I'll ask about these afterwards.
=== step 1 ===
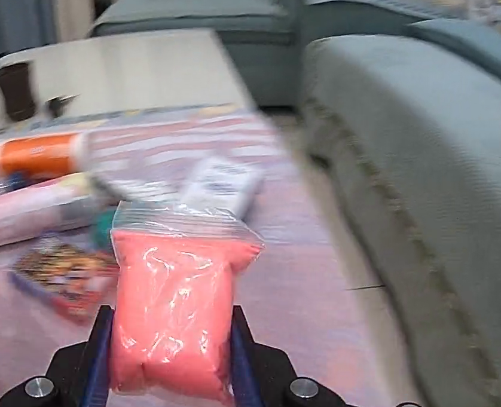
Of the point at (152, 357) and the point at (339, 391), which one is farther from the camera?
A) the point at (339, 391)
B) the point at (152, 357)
A
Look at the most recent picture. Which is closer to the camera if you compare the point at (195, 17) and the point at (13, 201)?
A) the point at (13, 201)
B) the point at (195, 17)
A
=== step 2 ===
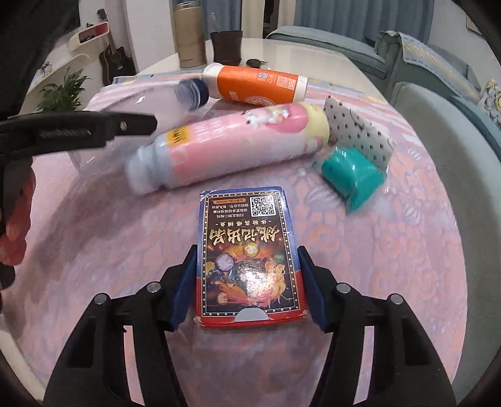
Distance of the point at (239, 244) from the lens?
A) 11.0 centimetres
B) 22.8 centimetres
A
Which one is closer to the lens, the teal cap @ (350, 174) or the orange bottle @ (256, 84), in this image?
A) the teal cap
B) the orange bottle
A
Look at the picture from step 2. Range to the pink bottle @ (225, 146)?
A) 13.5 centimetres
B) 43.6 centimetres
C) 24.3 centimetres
A
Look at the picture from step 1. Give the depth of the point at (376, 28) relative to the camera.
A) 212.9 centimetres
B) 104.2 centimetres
B
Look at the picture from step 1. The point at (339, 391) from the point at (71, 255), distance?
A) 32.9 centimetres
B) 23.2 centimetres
B
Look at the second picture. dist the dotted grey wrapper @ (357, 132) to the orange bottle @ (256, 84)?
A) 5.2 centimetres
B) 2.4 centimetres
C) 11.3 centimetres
C
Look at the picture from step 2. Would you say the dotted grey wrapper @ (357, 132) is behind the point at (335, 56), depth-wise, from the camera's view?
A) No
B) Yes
A
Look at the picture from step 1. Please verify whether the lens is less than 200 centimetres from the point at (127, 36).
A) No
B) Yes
B
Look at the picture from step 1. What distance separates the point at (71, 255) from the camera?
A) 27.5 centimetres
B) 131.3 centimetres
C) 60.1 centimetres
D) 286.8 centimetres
A
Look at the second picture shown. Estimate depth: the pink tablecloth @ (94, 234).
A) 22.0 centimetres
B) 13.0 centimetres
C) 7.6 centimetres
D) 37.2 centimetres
B
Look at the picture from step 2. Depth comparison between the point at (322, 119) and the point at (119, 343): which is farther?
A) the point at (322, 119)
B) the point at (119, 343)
A
